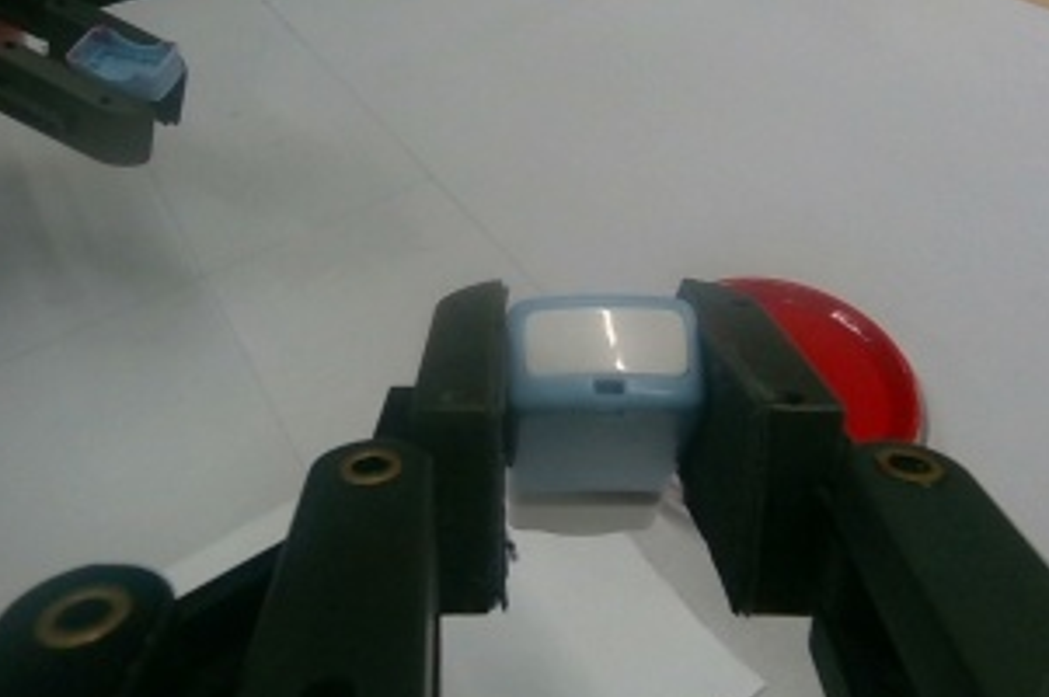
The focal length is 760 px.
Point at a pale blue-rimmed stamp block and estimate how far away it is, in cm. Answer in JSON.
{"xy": [604, 346], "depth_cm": 8.7}
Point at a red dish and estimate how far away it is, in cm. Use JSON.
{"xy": [841, 339], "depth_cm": 21.2}
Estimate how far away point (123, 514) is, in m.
0.204
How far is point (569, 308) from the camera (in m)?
0.090
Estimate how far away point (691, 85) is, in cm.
33.0
